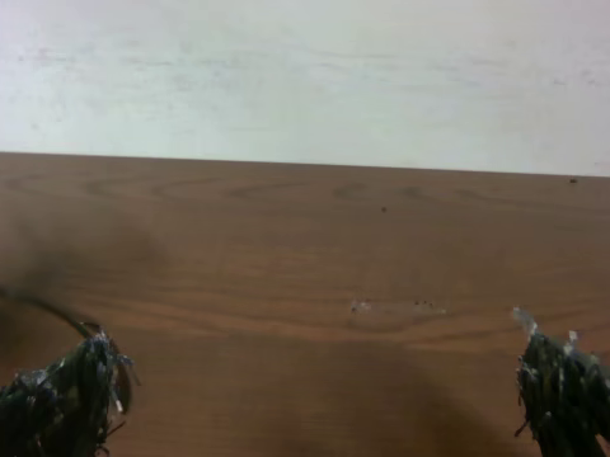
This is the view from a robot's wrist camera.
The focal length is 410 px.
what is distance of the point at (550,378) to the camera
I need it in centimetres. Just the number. 7.8
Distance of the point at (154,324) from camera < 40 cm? yes
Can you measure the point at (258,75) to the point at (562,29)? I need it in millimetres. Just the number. 380
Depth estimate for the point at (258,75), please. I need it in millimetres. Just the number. 544
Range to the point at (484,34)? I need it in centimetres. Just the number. 50.2
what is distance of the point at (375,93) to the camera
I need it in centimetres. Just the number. 54.5
